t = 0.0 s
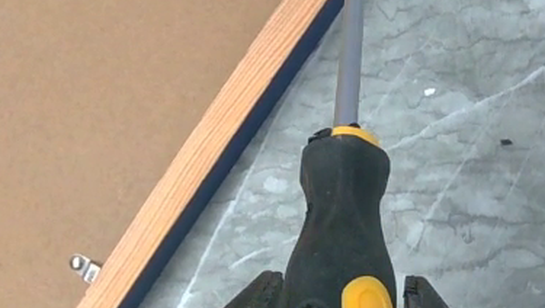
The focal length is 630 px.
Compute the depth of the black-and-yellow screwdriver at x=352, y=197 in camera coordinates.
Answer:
Roughly 12.8cm from the viewpoint.
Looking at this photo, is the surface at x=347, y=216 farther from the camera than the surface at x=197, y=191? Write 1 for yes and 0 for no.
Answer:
0
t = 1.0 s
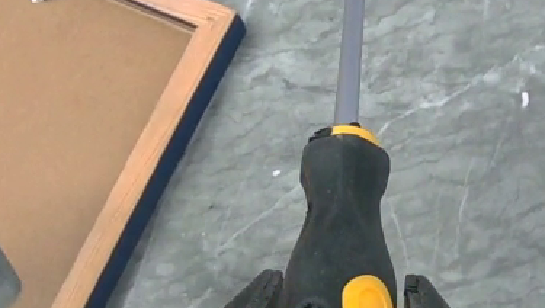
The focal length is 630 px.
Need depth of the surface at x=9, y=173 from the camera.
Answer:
That's 35.0cm.
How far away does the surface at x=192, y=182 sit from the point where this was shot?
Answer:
The camera is 33.4cm from the surface at x=192, y=182.
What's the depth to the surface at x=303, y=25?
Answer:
That's 34.3cm.
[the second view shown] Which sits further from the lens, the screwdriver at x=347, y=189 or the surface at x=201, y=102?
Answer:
the surface at x=201, y=102
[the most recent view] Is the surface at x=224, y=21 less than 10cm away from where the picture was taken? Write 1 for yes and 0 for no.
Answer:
0
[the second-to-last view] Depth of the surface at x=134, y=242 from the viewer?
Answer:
26.0cm from the camera.
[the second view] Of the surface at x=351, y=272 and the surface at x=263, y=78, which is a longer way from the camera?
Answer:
The farther one is the surface at x=263, y=78.
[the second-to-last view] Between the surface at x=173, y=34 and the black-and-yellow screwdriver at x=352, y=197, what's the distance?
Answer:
Somewhere around 17.1cm.
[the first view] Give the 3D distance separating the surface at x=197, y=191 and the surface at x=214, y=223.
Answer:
It's about 2.2cm.
